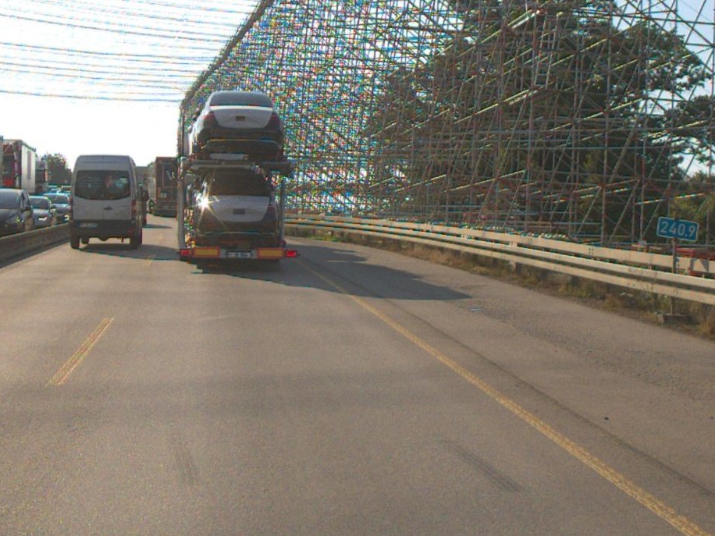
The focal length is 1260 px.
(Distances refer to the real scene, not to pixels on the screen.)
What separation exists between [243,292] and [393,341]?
24.6ft

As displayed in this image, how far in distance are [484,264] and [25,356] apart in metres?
19.6

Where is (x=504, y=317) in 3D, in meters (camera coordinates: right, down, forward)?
(2.06, 0.66, 17.93)

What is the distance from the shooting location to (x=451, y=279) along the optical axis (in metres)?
26.3

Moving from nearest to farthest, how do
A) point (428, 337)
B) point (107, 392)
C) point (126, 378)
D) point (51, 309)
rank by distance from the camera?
point (107, 392) < point (126, 378) < point (428, 337) < point (51, 309)

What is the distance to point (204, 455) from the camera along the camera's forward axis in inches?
309

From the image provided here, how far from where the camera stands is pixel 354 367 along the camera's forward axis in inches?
480

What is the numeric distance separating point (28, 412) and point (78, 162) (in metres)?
26.7

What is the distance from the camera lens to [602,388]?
36.5 ft

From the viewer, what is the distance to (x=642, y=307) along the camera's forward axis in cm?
1989

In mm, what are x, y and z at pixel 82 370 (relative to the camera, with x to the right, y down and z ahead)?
(-2502, 893, 11401)

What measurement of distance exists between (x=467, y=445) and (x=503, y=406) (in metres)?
1.66

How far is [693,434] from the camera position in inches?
354

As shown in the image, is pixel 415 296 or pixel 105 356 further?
pixel 415 296

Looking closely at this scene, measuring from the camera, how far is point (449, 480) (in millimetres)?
7242

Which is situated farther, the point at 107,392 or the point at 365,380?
the point at 365,380

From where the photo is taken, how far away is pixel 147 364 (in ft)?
39.3

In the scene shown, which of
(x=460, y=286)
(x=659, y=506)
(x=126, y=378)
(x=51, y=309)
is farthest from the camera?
(x=460, y=286)

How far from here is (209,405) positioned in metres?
9.59

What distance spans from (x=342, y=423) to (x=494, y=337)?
6415 millimetres

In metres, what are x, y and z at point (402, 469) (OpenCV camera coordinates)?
(0.26, 1.13, 7.53)

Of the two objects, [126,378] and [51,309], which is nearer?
[126,378]

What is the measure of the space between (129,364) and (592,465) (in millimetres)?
5391
